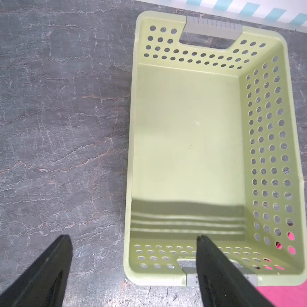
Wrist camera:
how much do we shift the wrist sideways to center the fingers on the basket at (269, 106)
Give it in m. 0.209 m to the right.
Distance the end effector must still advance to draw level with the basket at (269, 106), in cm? 19.4 cm.
